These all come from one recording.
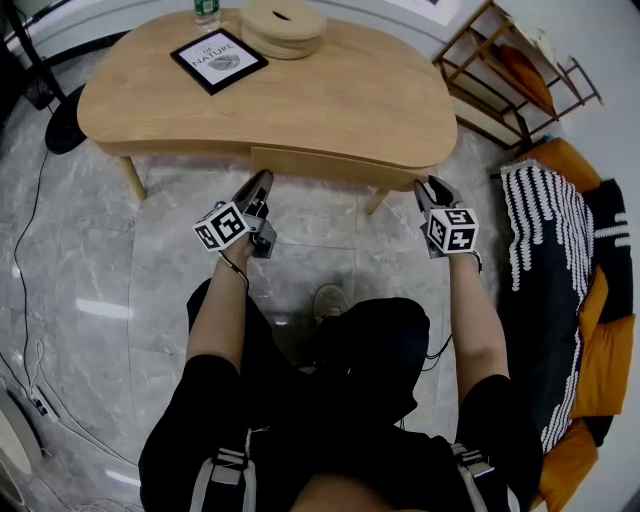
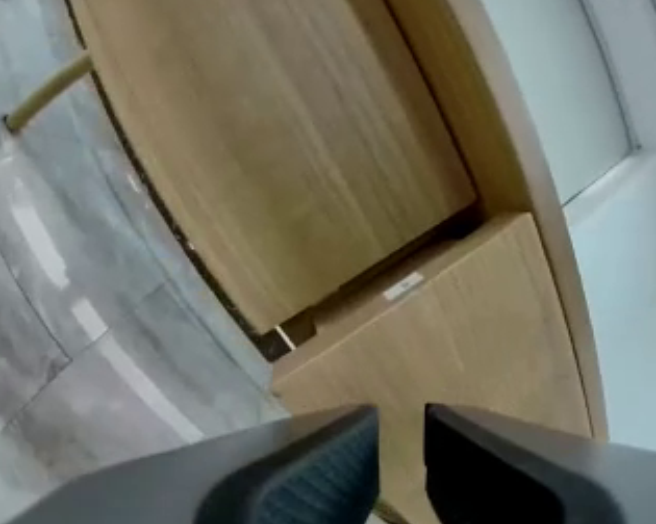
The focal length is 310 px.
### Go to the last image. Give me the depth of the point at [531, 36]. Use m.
1.28 m

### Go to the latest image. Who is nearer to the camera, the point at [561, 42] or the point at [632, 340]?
The point at [561, 42]

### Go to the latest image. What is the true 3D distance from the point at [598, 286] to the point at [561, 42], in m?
1.53 m

